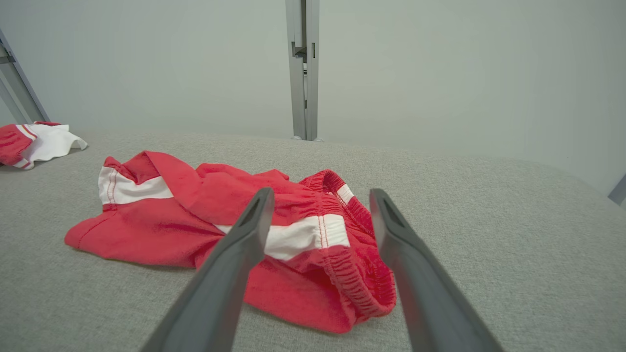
> In this picture, how far from the camera is the gathered waistband at pixel (355, 275)?
Around 14.6 centimetres
> Where along the depth axis is the spot at (551, 237), counting from the camera?
Around 24.5 centimetres
> Depth of the spot at (355, 173) from the viewer?
Around 33.6 centimetres
> what is distance of the spot at (227, 162) to the camera
Around 35.8 centimetres
> Say the depth of the spot at (452, 36).
Around 55.9 centimetres
